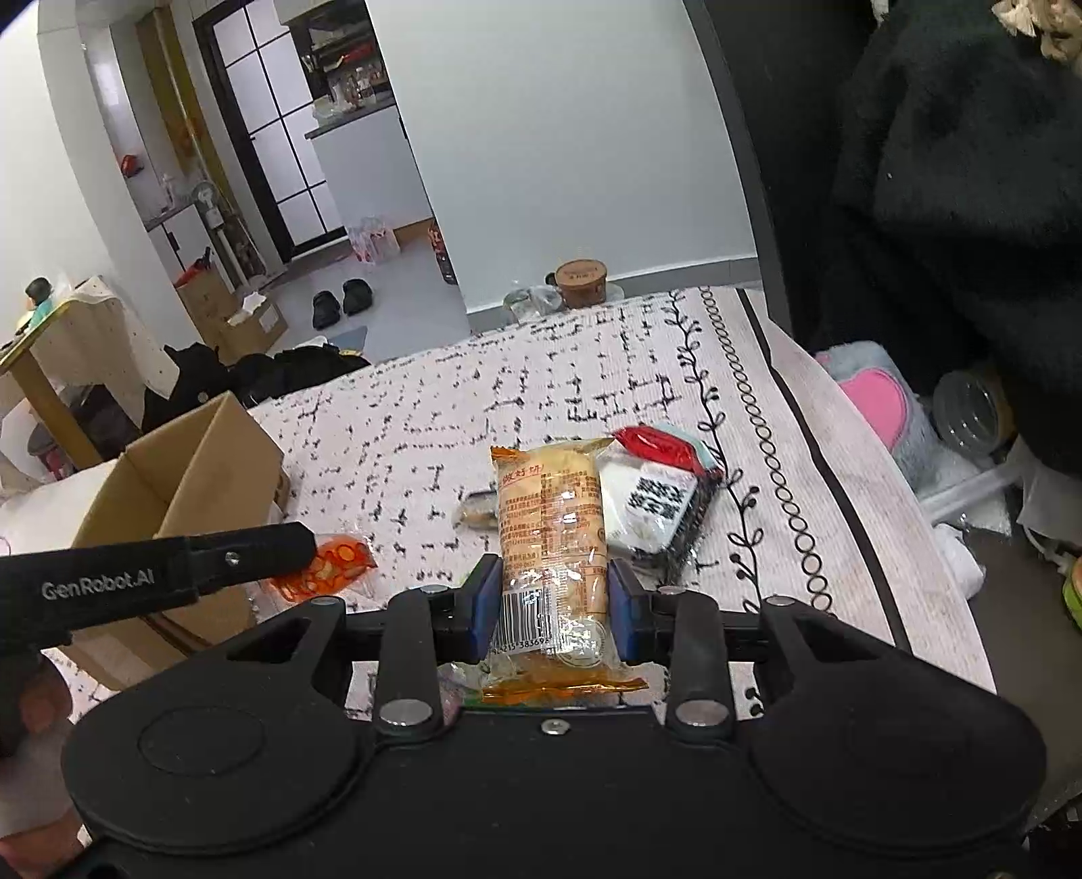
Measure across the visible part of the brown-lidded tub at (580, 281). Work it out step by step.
True span ≈ 12.4 cm
Edge pixels: (556, 283), (605, 283)
Apparent span = 605 - 556 = 49 px
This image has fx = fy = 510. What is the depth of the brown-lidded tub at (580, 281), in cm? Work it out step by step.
Depth = focal length * true span / apparent span = 510 * 12.4 / 49 = 129.1 cm
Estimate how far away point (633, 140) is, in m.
1.127
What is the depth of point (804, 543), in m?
0.225
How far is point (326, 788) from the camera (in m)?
0.040
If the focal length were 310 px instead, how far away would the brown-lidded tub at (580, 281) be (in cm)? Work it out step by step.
Depth = focal length * true span / apparent span = 310 * 12.4 / 49 = 78.4 cm
